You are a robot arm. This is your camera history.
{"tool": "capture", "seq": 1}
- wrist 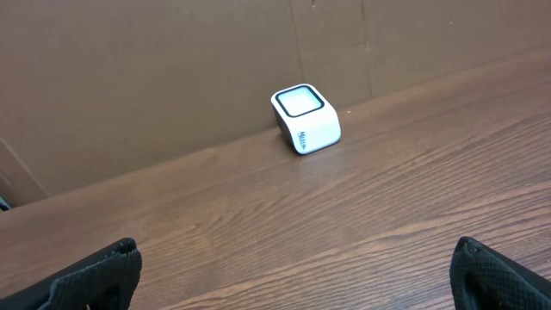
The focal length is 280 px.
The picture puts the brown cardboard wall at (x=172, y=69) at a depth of 56.2 centimetres.
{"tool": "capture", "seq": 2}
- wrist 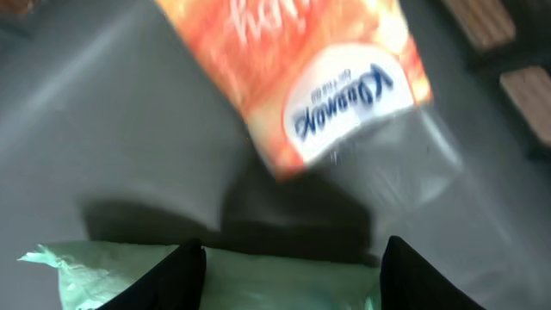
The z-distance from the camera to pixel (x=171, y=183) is 11.2 centimetres.
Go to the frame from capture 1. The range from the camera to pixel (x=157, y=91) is 57.9 centimetres.
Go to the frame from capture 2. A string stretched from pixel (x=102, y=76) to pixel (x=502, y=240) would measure 16.5 centimetres.
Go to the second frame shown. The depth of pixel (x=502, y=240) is 10.3 centimetres.
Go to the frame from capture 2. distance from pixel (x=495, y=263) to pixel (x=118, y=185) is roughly 15.0 centimetres
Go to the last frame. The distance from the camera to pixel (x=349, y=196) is 10.8 centimetres.
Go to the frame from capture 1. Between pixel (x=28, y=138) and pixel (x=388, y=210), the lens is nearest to pixel (x=388, y=210).
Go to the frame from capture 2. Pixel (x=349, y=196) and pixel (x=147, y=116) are 8.5 centimetres apart.
